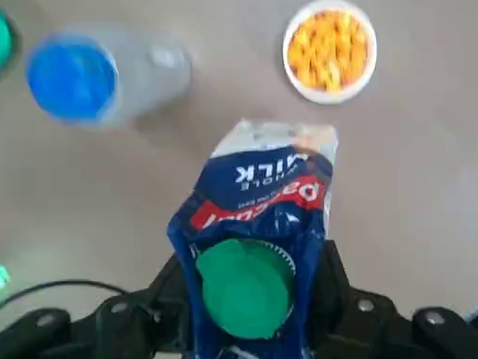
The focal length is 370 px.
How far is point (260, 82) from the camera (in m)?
0.521
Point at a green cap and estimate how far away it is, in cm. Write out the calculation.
Position in the image: (247, 274)
Edges: (202, 289), (291, 289)
Apparent span = 291 - 202 = 89 px
Actual span ≈ 2.4 cm
Distance from the camera = focal length × actual span / apparent span = 370 × 2.4 / 89 = 10.0 cm
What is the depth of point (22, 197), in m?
0.551
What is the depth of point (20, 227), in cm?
56.2
